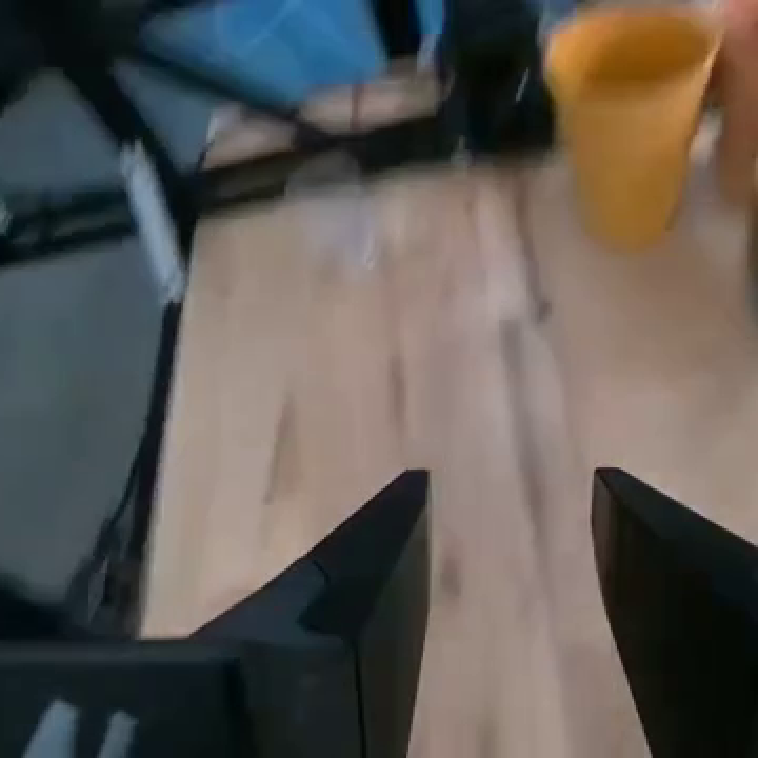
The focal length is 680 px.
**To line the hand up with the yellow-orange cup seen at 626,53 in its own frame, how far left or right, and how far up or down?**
Aligning the claw with the yellow-orange cup seen at 626,53 in the end effector's frame takes 8.0 centimetres to the right and 9.2 centimetres up.

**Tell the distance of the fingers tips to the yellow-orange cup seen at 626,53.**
The fingertips are 33.5 centimetres from the yellow-orange cup seen at 626,53.

